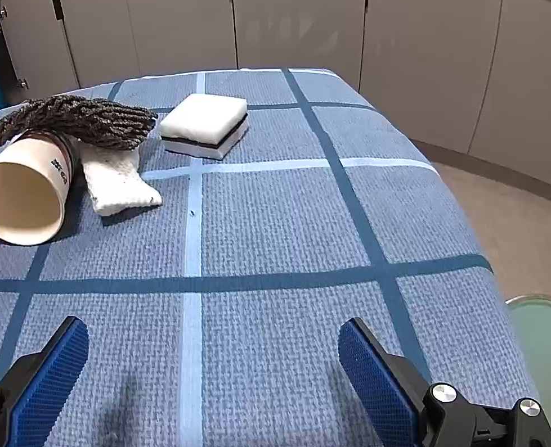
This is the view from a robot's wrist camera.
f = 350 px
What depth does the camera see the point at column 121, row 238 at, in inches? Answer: 8.0 inches
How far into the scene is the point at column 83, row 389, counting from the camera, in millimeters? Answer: 130 millimeters
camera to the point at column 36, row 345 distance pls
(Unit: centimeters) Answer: 14.3 centimeters
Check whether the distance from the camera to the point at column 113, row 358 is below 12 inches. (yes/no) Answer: Yes
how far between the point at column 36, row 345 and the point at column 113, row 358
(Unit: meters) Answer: 0.047 meters
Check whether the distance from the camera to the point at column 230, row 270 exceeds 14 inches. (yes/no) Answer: No
